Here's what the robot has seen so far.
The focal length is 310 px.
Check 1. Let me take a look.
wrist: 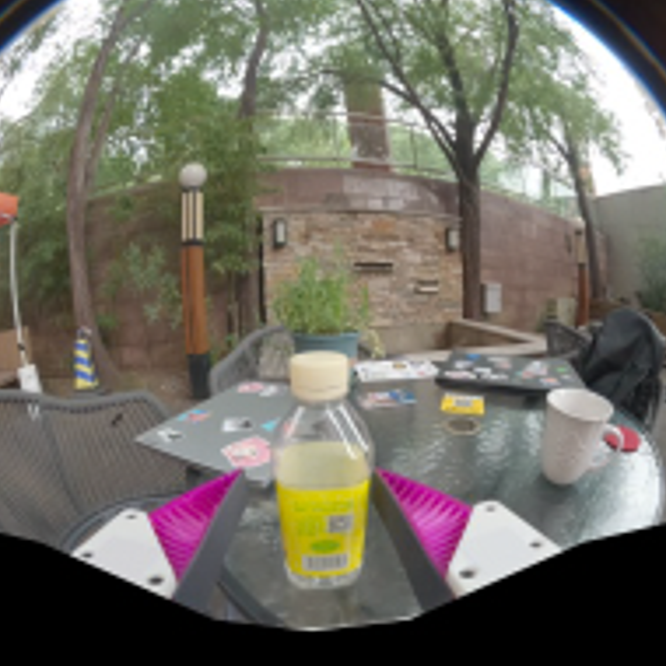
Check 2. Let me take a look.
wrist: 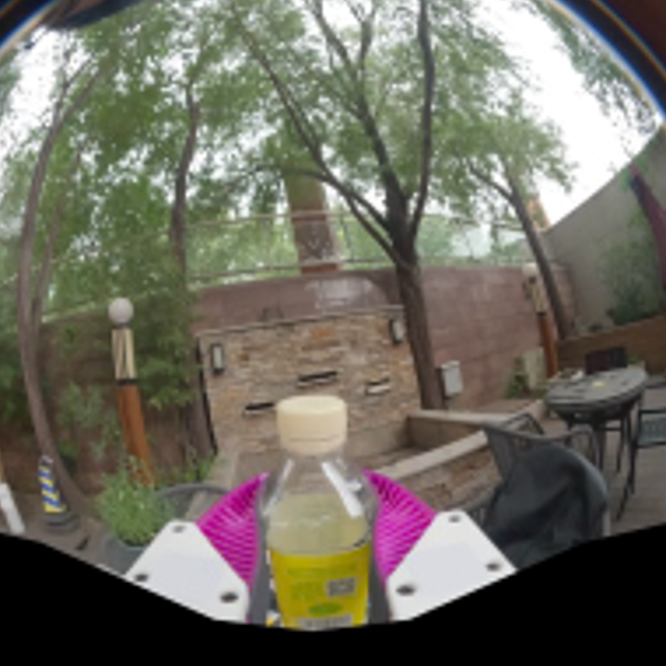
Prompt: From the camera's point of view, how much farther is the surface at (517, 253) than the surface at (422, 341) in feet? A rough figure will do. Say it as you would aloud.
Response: Two feet.

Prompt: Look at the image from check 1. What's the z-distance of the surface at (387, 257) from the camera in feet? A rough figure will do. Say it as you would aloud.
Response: Eleven feet.

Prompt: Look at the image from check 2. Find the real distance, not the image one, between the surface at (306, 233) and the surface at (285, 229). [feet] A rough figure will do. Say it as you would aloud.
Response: One foot.

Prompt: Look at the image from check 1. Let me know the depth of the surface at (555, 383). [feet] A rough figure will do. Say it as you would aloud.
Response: Two feet.

